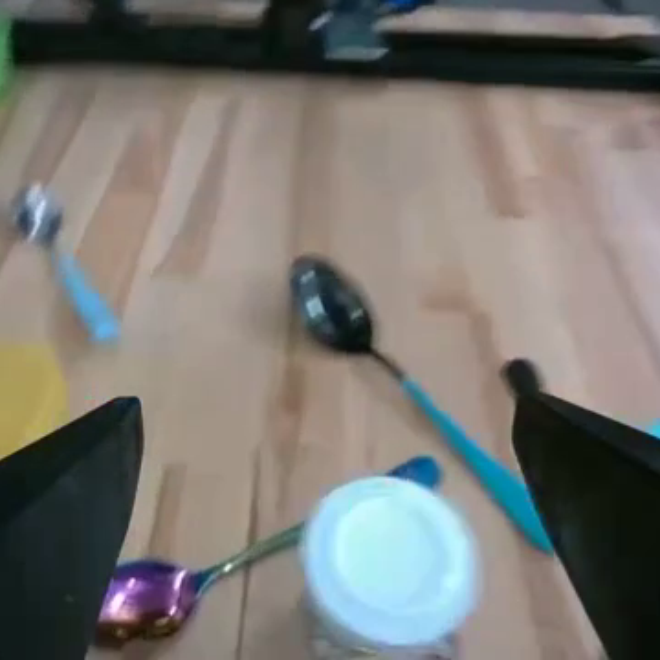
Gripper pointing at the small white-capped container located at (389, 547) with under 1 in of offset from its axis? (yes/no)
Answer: No
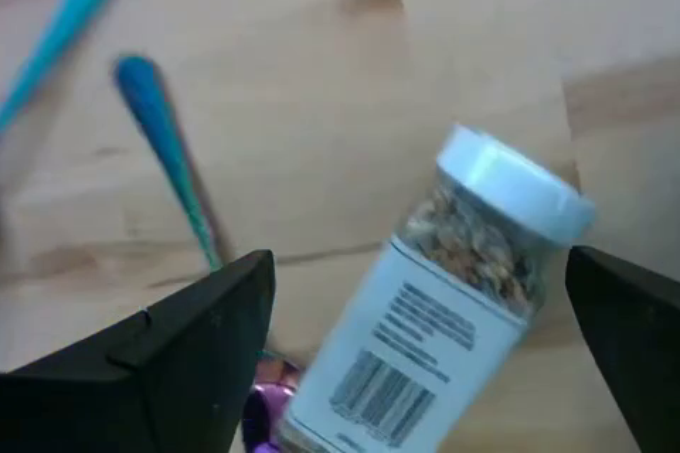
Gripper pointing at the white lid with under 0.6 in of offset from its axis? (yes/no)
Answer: No
